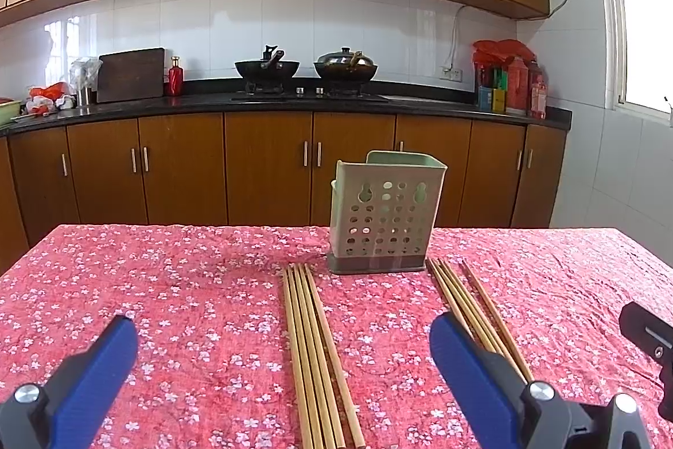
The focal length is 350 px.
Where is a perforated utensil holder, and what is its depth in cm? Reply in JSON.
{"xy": [381, 216], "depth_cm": 41.2}
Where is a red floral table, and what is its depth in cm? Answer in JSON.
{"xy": [184, 305], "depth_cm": 37.3}
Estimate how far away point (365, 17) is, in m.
1.818
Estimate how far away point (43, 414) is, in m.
0.057
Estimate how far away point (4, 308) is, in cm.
32.4
